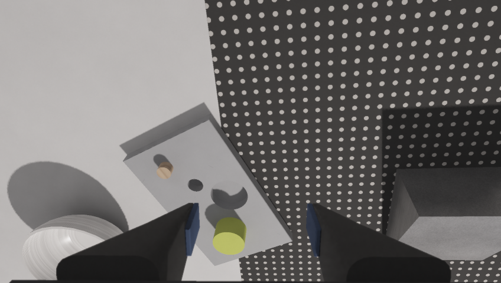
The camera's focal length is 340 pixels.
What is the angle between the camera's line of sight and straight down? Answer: about 32 degrees
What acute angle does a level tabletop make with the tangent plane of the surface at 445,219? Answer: about 25 degrees
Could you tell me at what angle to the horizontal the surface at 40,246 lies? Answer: about 63 degrees
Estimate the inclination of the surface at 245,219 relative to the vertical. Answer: about 89 degrees
